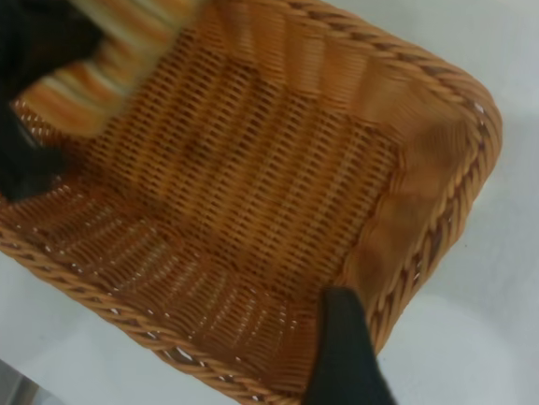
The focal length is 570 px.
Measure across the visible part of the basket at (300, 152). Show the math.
Physical span ≈ 20.7 cm
Edges: (115, 324), (326, 4)
Span in the image = √((326 - 115)² + (324 - 4)²) = 383 px
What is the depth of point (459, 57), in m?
0.349
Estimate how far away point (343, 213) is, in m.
0.361
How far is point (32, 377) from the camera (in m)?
0.439
